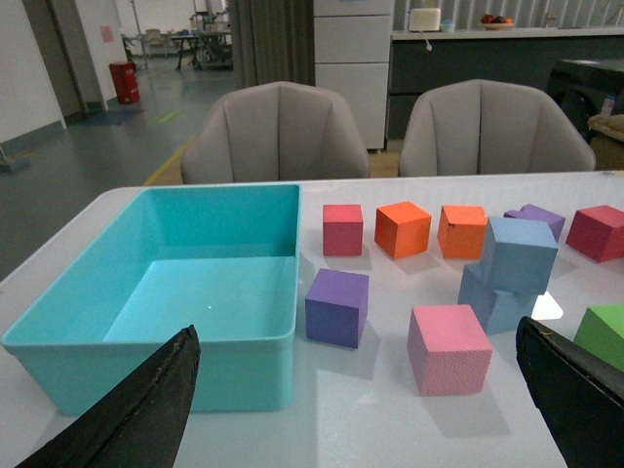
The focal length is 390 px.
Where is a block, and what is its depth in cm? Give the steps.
Position in the image: (449, 348)
Endpoints: (449, 305), (449, 394)
Size in the image = 394 - 305 = 89 px
Physical size ≈ 8.4 cm
Depth = focal length · physical size / size in the image = 390 · 8.4 / 89 = 36.8 cm
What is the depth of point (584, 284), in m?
0.521
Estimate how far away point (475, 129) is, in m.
1.030
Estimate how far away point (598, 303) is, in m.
0.486
